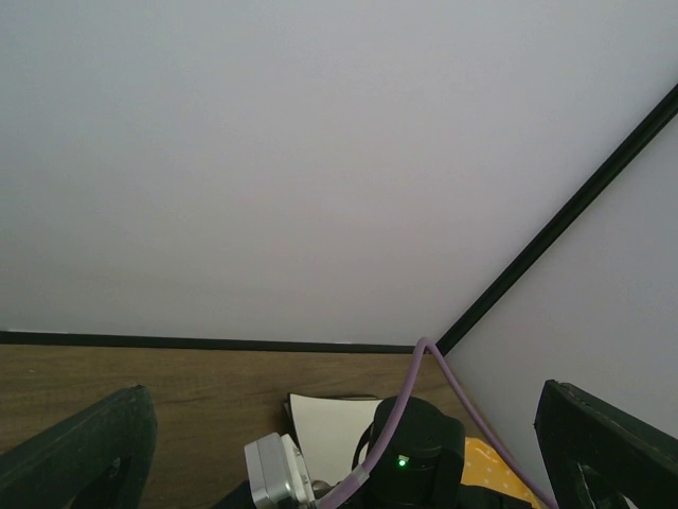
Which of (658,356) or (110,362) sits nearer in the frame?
(110,362)

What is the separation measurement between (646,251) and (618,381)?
256mm

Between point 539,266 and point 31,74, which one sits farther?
point 539,266

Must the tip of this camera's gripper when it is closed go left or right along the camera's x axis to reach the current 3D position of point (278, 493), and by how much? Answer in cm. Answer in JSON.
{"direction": "left", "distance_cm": 3.9}

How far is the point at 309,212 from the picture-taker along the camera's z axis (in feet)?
1.991

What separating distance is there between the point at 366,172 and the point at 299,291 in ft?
0.772

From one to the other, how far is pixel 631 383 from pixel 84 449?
0.944 m

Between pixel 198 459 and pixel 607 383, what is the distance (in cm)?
76.0

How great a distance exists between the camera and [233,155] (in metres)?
0.496

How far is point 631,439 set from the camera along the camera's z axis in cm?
6.5

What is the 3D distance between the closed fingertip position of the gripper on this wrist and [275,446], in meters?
0.197

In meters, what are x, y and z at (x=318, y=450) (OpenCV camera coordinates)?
(-0.035, 0.270, 0.581)

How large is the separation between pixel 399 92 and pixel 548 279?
0.607m

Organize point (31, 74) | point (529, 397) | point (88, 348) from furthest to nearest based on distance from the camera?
point (529, 397), point (88, 348), point (31, 74)

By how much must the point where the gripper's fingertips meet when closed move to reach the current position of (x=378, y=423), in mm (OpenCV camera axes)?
(25, 86, 208)

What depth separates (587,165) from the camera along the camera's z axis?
2.788 ft

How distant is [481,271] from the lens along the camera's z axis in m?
0.945

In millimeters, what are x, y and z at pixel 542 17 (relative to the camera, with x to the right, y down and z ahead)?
(272, -328, 560)

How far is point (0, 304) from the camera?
19.22 inches

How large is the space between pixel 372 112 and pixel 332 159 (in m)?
0.080

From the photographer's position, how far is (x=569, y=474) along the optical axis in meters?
0.083

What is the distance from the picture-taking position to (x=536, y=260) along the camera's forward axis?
37.59 inches

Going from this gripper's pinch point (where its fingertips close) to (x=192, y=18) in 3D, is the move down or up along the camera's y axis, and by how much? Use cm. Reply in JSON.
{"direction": "up", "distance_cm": 26.0}

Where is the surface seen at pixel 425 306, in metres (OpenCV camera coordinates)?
(0.185, 0.110, 0.936)

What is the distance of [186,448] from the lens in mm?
508

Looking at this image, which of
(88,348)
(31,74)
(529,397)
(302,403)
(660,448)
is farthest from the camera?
(529,397)

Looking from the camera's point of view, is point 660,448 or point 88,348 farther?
point 88,348
